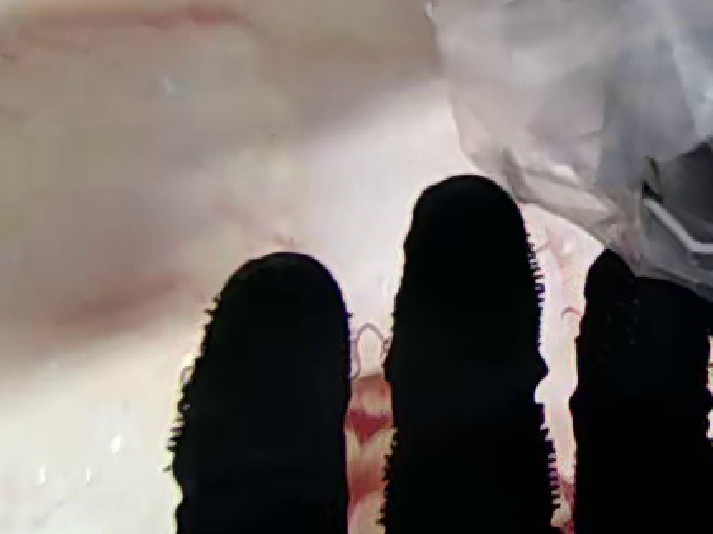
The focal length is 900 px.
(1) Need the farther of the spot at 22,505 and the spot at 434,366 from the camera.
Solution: the spot at 22,505
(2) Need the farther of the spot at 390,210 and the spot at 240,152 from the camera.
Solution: the spot at 390,210
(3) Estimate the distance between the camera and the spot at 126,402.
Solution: about 25.8 centimetres
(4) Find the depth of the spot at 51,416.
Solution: about 24.9 centimetres
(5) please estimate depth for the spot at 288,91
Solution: about 24.6 centimetres
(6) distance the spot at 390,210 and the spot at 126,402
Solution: about 8.7 centimetres
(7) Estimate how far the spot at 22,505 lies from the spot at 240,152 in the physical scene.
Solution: about 9.8 centimetres
